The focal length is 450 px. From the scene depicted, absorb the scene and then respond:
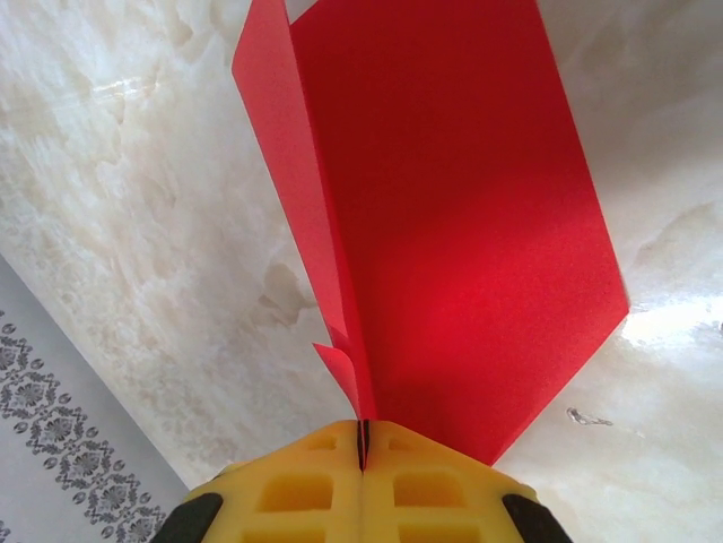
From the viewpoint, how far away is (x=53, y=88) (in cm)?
23.9

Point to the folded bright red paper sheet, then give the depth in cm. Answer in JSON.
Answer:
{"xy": [452, 226], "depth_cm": 11.9}

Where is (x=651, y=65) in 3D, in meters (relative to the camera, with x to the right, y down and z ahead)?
(0.055, -0.040, 0.083)

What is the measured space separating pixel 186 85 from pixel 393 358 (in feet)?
0.423

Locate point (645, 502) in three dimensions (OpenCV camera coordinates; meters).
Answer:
(0.089, 0.071, 0.137)

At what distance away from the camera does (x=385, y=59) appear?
0.111 metres

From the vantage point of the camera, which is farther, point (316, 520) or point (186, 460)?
point (186, 460)

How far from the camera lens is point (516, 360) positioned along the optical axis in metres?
0.127

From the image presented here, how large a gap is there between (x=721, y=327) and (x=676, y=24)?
0.065 m

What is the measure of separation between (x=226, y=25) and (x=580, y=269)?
0.130 m

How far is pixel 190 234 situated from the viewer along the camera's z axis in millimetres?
229

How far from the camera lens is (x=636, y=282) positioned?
0.105 metres

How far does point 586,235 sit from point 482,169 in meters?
0.029

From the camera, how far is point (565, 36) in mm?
89

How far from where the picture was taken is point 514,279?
0.117 m

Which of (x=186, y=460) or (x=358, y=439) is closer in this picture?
(x=358, y=439)

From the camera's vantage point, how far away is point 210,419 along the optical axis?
37.4 cm

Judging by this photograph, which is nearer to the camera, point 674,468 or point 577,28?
point 577,28
